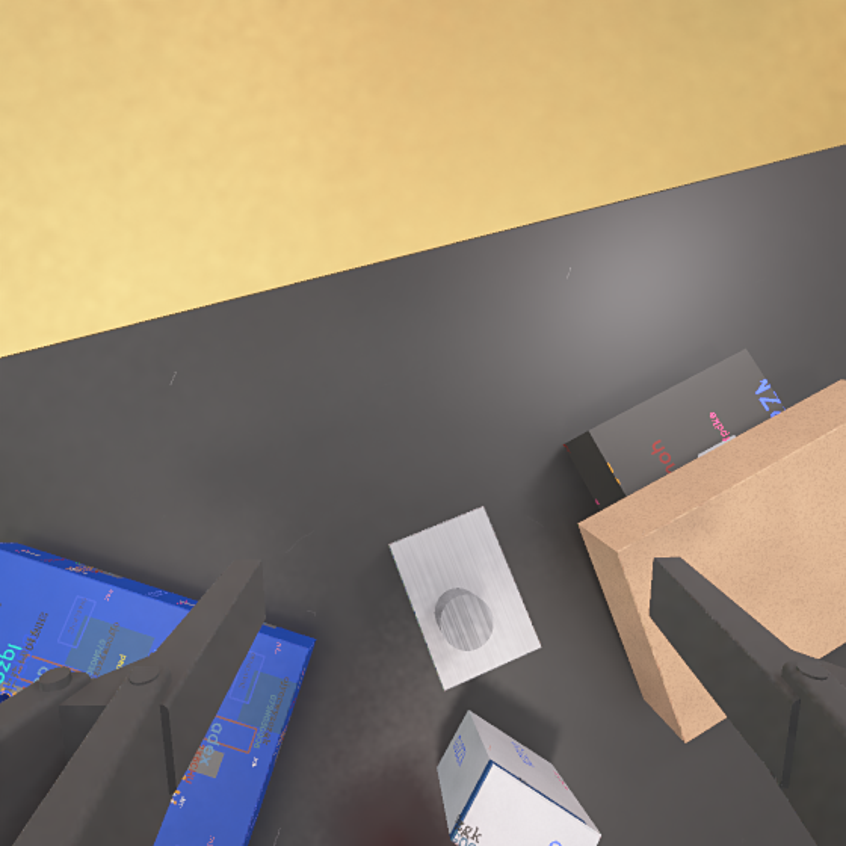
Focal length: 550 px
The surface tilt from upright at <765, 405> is 90°.
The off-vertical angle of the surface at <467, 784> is 0°.
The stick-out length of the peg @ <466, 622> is 3.0 cm.
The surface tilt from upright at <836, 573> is 64°.
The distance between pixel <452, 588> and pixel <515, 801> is 8.2 cm.
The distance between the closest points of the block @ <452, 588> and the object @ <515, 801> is 1.8 cm.
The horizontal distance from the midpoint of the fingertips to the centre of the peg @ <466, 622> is 2.3 cm.
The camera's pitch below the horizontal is 78°.
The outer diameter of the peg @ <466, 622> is 2.1 cm.
